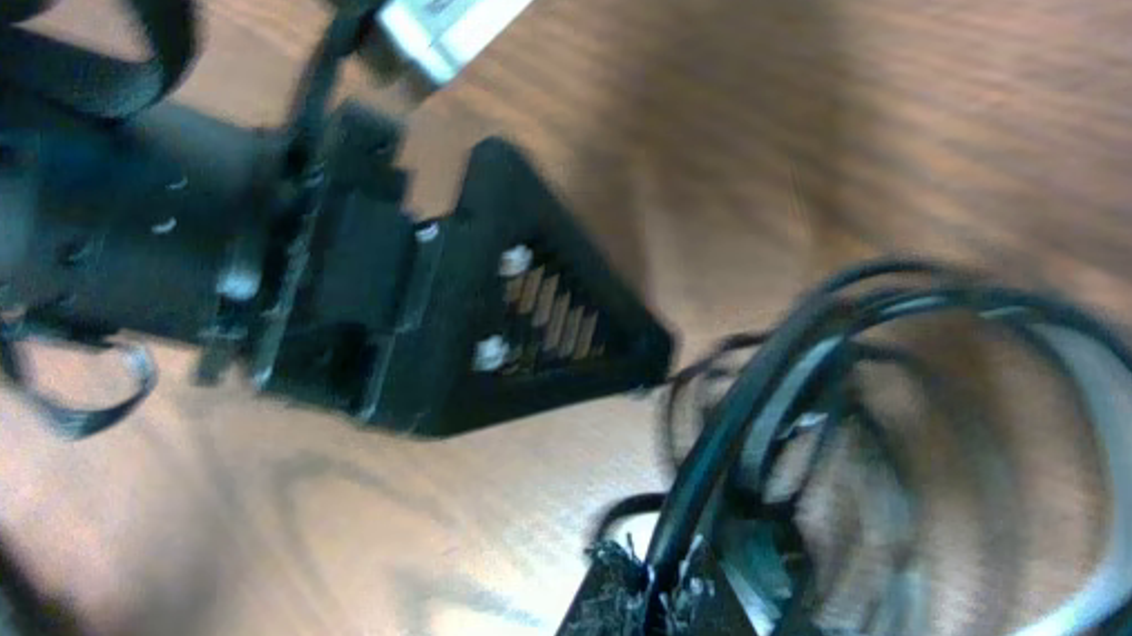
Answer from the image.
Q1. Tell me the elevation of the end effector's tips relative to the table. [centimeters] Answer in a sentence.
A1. The fingertips are 18.9 centimeters off the table.

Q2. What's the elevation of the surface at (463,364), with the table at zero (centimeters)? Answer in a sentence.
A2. The surface at (463,364) is 16.1 centimeters above the table.

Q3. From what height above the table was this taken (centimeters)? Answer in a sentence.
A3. The camera is 28.0 centimeters above the table.

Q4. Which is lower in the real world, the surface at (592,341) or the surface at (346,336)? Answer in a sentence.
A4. The one that's lower is the surface at (592,341).

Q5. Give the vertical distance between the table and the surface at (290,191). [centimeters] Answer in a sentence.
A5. Measured up from the table, the surface at (290,191) is at 17.2 centimeters.

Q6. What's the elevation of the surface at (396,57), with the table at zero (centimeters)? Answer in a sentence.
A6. Measured up from the table, the surface at (396,57) is at 15.8 centimeters.

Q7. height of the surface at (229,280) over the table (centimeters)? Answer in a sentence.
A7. The surface at (229,280) is 18.1 centimeters above the table.

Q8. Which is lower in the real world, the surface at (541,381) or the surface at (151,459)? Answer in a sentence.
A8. Of the surface at (541,381) and the surface at (151,459), the surface at (151,459) is lower.

